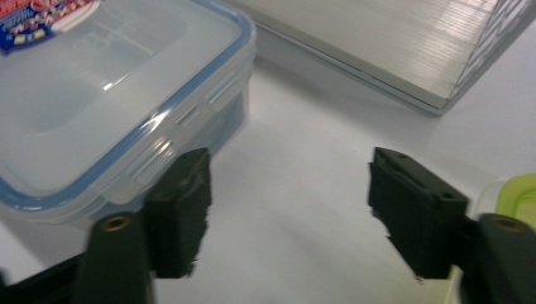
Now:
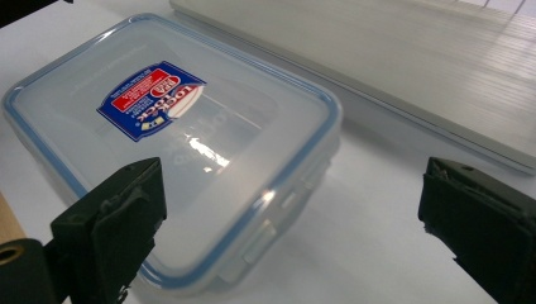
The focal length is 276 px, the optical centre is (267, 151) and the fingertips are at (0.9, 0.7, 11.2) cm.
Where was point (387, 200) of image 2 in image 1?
[312, 142]
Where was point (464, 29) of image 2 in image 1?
out of view
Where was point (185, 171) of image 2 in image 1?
[64, 89]
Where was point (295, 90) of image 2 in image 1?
[206, 11]
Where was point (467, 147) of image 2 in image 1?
[386, 91]
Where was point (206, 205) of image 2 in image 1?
[86, 125]
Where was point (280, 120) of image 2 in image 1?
[186, 39]
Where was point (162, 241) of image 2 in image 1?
[28, 160]
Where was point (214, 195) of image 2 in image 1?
[96, 115]
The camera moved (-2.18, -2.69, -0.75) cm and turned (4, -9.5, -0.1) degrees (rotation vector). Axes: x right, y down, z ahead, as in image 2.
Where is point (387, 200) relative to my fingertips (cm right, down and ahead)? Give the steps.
Match in image 1: (312, 142)
Lens distortion: small
Without the rotation = (312, 142) rotated by (-4, 9.5, 0.1) degrees = (361, 161)
Disparity in y = 161 − 200 = -39 px
Pixels from centre = 161 − 151 = 10 px
Depth = (focal length × move down − pixels from centre × move ahead) / disparity = (276 × (-2.69) − 10 × (-0.75)) / (-39) = (-742.44 − (-7.5)) / (-39) = -734.94 / (-39) = 18.8 cm
Right of the camera = (x − centre x) × depth / focal length = (387 − 267) × 18.8 / 276 = 8.2 cm
Down from the camera = (y − centre y) × depth / focal length = (200 − 151) × 18.8 / 276 = 3.3 cm
Offset = (right, down, depth) − fingertips = (8.2, 3.3, 18.8) − (0.9, 0.7, 11.2) = (7.3, 2.6, 7.6) cm
Is that point where the fingertips would close? no
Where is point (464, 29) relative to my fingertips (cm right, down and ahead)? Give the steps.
Match in image 1: out of view, so can't triangulate
Depth ≈ 24.3 cm
Right of the camera ≈ 17.6 cm
Down from the camera ≈ -10.9 cm
Offset = (right, down, depth) − fingertips = (17.6, -10.9, 24.3) − (0.9, 0.7, 11.2) = (16.7, -11.6, 13.1) cm
Is that point where the fingertips would close? no
